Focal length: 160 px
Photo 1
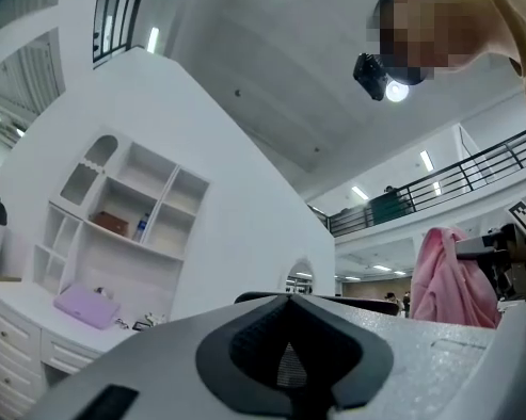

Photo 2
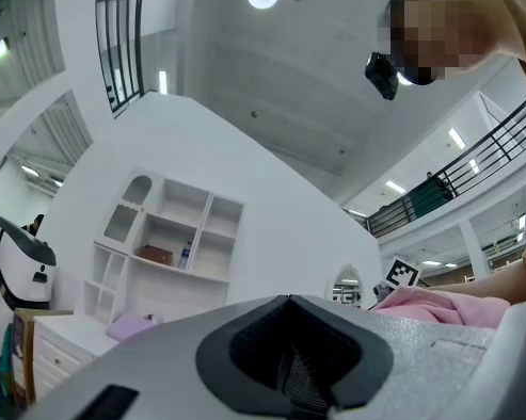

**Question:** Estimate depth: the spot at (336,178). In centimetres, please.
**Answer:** Roughly 632 centimeters.

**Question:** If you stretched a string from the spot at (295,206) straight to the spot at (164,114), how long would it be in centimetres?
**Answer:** Roughly 233 centimeters.

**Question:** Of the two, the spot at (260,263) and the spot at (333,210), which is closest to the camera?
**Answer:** the spot at (260,263)

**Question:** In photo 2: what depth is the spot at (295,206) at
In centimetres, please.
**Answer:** Around 192 centimeters.

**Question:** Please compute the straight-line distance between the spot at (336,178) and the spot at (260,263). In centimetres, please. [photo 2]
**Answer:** 607 centimeters

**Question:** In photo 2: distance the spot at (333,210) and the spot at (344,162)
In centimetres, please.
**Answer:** Straight line: 449 centimeters.

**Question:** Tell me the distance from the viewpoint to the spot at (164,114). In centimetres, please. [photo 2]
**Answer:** About 209 centimeters.

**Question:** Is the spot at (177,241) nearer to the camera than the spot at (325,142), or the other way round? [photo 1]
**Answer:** the spot at (177,241)

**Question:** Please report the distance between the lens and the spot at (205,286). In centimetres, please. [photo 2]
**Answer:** Its depth is about 121 centimeters.

